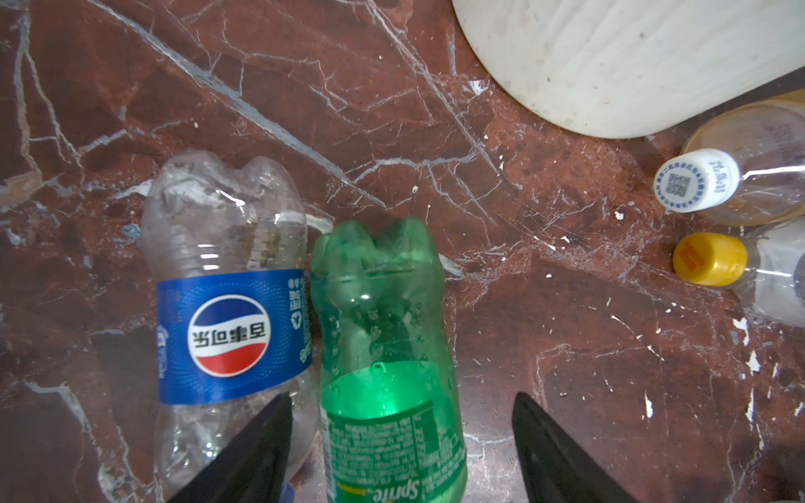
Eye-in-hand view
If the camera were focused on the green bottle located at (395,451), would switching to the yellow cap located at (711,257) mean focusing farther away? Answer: yes
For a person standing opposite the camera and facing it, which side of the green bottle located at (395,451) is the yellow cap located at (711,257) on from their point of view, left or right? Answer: left
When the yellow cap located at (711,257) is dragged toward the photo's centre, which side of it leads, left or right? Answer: left
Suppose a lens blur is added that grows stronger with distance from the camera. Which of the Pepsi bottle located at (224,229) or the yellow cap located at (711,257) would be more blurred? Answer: the yellow cap
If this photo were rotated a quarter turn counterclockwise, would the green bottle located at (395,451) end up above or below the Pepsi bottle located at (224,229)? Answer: above
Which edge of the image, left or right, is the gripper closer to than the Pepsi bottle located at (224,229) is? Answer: right
